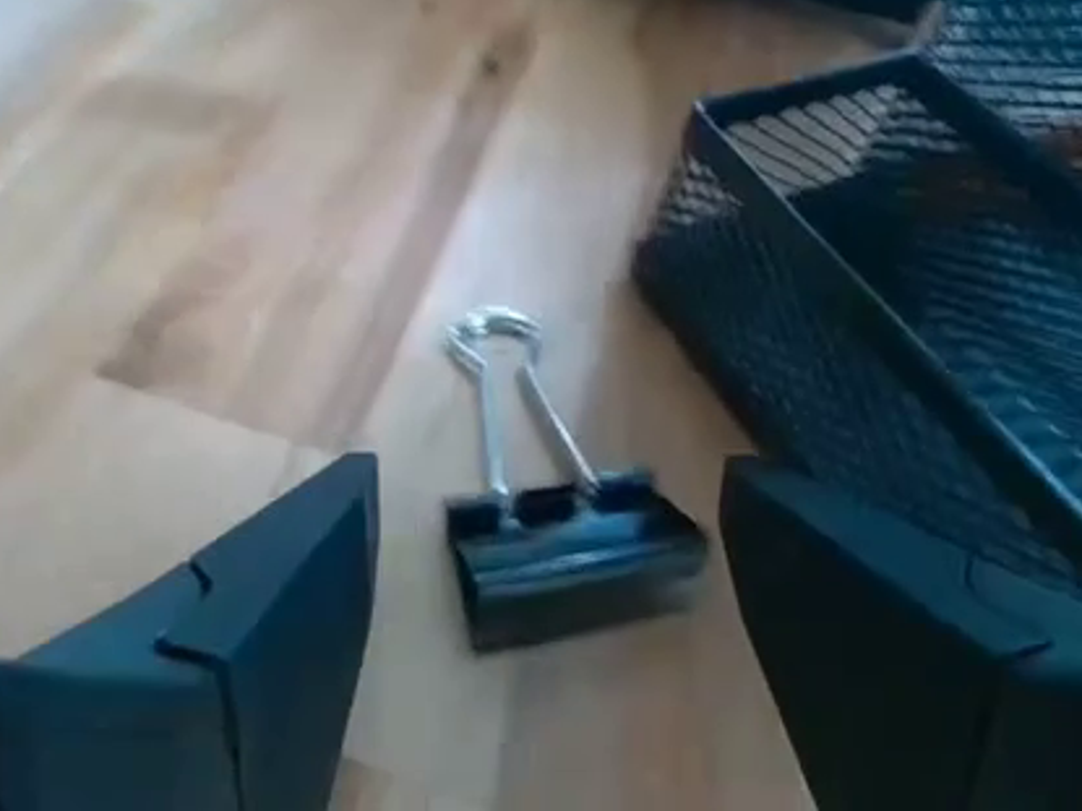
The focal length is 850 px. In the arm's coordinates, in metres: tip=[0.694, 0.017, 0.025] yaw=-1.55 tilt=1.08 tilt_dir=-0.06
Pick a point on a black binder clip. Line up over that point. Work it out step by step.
Black binder clip: at (577, 543)
Where the gripper would land: (543, 535)
Error right in the image ≈ 0.004 m
Error up in the image ≈ -0.001 m
Image right, in the arm's axes = (cos(yaw), sin(yaw)) = (cos(-1.55), sin(-1.55)) = (0.021, -1.000)
Image up, in the arm's axes = (-sin(yaw), cos(yaw)) = (1.000, 0.021)
Move = error right × image right + error up × image up = 0.004 × (0.021, -1.000) + (-0.001) × (1.000, 0.021) = (-0.001, -0.004) m
Target = tip + move = (0.694, 0.017) + (-0.001, -0.004) = (0.693, 0.013) m
Length of the move = √((-0.001)² + (-0.004)²) = 0.004 m
Lined up before moving (within 0.02 m)? 0.004 < 0.02, so yes
